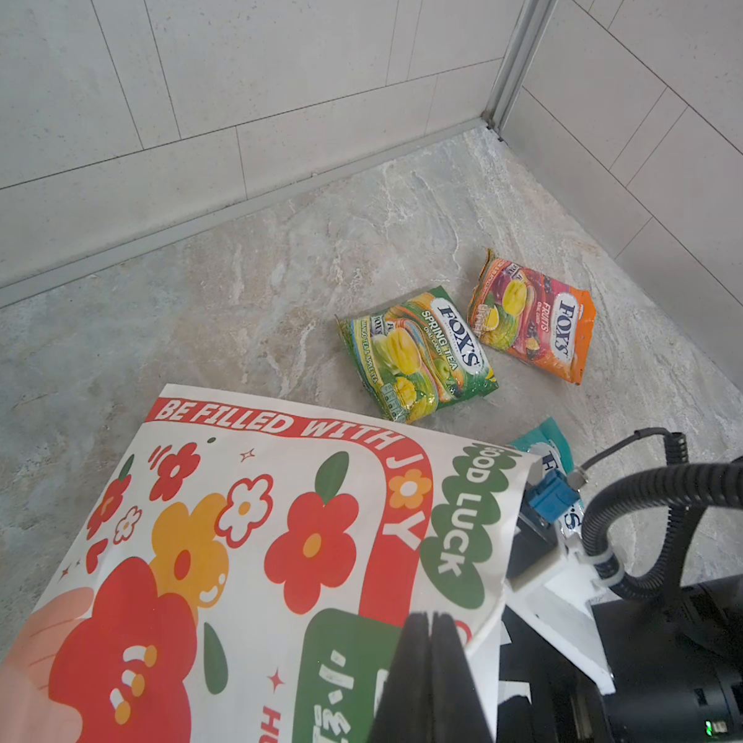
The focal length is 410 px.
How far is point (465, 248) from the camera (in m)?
0.57
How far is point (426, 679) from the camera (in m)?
0.07
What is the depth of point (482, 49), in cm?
61.5
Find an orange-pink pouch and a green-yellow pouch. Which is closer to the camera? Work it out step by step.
Orange-pink pouch: at (536, 317), depth ≈ 51.2 cm
Green-yellow pouch: at (421, 353), depth ≈ 44.2 cm
Comparison: 44.2 < 51.2
Answer: green-yellow pouch
